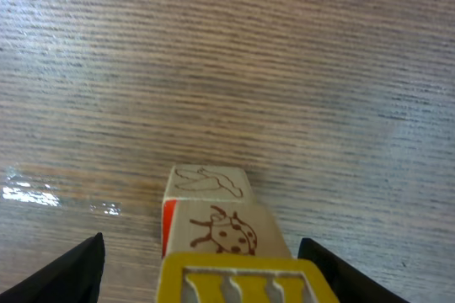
TCP delta to the ladybug drawing seen at column 232, row 234: 1 centimeter to the right / 2 centimeters up / 2 centimeters back
